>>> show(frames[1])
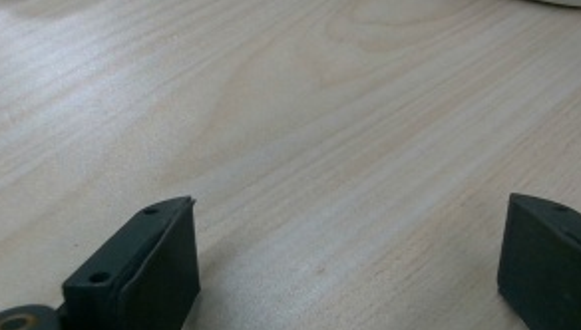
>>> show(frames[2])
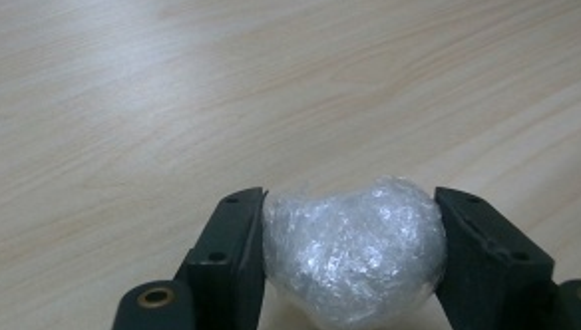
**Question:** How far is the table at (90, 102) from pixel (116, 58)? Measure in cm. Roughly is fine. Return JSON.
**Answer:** {"value_cm": 3}

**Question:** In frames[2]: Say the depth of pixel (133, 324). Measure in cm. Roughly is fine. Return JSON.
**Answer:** {"value_cm": 6}

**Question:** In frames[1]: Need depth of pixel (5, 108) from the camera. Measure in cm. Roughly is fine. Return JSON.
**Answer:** {"value_cm": 14}

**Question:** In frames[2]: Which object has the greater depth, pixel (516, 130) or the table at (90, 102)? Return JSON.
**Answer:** {"value": "table at (90, 102)"}

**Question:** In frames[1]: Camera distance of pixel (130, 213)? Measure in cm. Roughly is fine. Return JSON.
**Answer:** {"value_cm": 12}

